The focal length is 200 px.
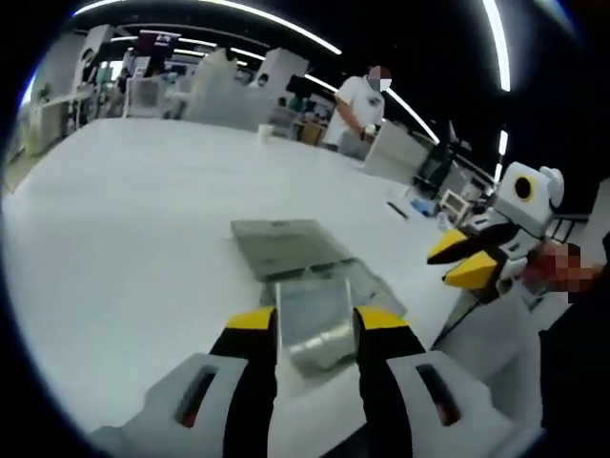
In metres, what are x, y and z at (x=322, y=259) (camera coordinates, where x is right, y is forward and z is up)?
(0.014, 0.314, -0.058)

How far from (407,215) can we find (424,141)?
5.406 meters

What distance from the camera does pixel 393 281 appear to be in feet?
1.230

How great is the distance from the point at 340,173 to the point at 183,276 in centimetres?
84.6

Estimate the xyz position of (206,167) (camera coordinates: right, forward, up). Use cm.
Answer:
(-28.0, 46.5, 14.2)

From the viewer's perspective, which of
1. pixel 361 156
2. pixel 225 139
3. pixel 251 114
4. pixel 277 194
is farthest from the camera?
pixel 361 156

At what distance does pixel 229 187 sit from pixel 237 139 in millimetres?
469

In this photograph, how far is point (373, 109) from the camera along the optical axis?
1463 millimetres

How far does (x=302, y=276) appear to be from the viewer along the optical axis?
0.240m

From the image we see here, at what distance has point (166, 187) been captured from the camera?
32.9cm

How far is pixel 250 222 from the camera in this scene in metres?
0.307

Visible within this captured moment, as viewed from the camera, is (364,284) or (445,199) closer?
(364,284)

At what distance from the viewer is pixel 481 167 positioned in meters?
4.158

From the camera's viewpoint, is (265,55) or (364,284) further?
(265,55)

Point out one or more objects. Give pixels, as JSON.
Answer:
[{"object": "clear box", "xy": [310, 296]}]

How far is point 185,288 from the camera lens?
0.643 feet

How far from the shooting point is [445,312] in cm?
34.2

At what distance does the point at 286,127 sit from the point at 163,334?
3110mm
